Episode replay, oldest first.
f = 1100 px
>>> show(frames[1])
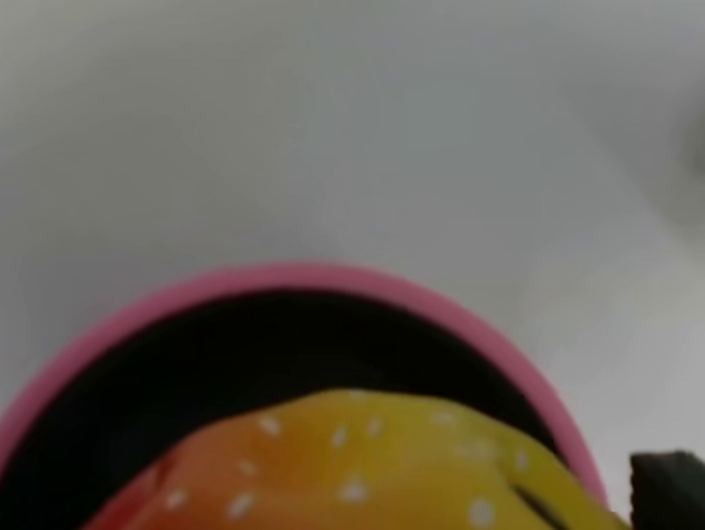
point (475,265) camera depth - 19.5 centimetres
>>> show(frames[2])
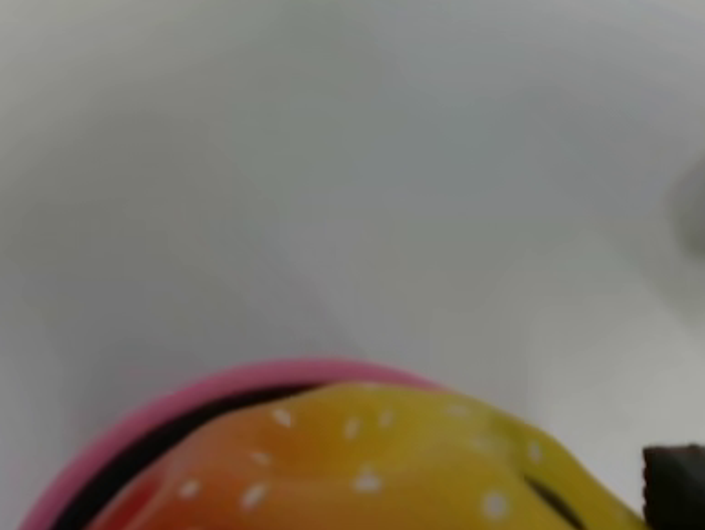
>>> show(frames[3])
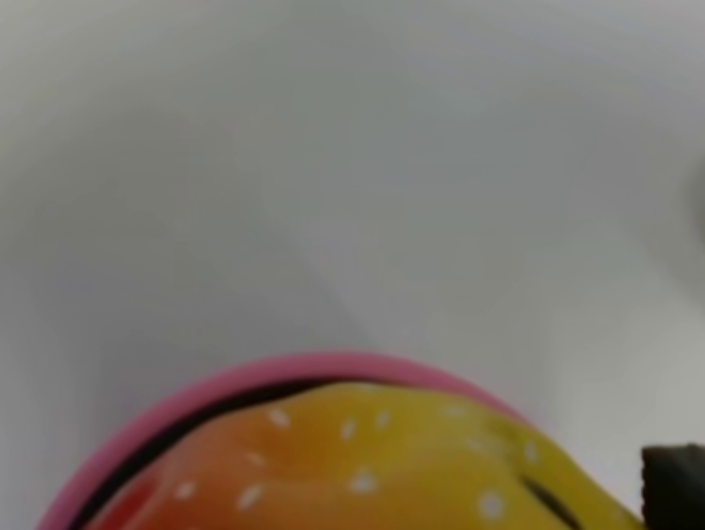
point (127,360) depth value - 19.7 centimetres
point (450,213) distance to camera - 20.3 centimetres
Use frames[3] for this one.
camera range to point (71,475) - 19.4 centimetres
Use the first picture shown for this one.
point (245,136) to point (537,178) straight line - 5.2 centimetres
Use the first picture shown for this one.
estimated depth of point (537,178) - 19.7 centimetres
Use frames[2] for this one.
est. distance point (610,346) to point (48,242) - 10.4 centimetres
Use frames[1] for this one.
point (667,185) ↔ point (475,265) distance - 3.8 centimetres
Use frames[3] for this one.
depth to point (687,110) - 20.8 centimetres
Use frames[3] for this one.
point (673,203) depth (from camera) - 20.5 centimetres
